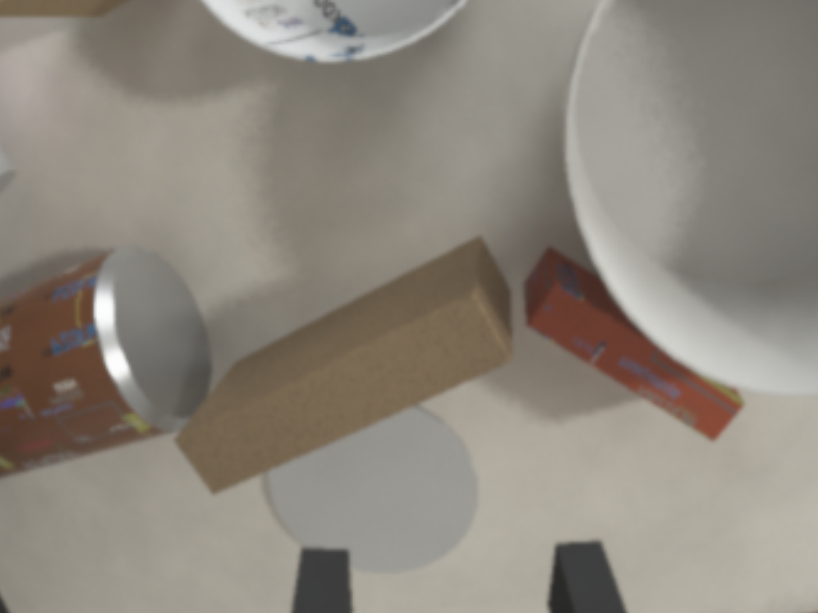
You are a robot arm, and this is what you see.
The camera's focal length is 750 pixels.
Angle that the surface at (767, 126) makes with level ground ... 0°
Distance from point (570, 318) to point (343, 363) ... 7.5 centimetres
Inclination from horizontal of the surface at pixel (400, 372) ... 0°
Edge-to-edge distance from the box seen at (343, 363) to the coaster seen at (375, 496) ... 0.8 centimetres
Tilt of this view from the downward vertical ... 21°
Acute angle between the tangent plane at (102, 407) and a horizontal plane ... 16°
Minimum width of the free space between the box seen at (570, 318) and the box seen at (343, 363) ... 0.5 centimetres
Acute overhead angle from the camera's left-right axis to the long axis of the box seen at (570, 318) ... 30°
